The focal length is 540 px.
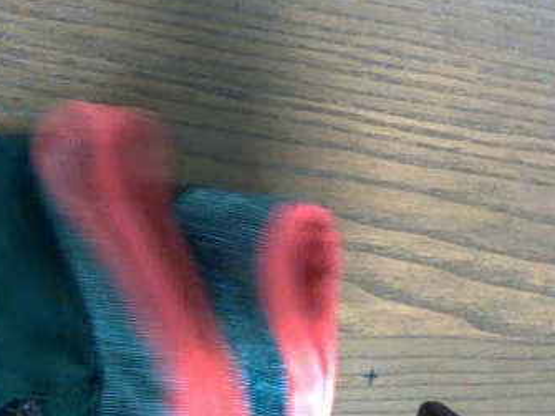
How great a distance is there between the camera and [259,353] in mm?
190

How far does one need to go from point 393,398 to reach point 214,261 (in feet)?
0.31

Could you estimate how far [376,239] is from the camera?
228mm

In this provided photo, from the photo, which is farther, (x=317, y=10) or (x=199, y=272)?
(x=317, y=10)

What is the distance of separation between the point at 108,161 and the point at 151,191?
0.062ft

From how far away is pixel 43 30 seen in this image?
19.4 centimetres

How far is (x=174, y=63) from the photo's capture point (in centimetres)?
20.9

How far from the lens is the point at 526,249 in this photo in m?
0.25

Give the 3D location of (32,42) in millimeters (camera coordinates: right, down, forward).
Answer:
(-90, -61, 193)

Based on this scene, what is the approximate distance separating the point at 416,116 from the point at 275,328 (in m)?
0.11

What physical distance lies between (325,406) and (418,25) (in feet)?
0.55

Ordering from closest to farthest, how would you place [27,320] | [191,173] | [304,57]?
[27,320] → [191,173] → [304,57]

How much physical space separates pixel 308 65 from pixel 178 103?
0.190ft

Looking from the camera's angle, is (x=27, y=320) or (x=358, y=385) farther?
(x=358, y=385)

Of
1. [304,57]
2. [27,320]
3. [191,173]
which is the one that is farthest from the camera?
[304,57]

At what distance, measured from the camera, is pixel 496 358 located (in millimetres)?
239

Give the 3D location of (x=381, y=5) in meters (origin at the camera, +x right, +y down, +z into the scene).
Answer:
(0.044, -0.087, 0.243)

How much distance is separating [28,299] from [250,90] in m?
0.12

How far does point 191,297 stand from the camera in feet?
0.62

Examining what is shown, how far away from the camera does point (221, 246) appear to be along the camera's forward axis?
0.627ft

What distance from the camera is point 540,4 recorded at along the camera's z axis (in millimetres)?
271

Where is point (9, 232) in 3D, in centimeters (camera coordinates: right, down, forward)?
(-9.4, 0.9, 17.9)
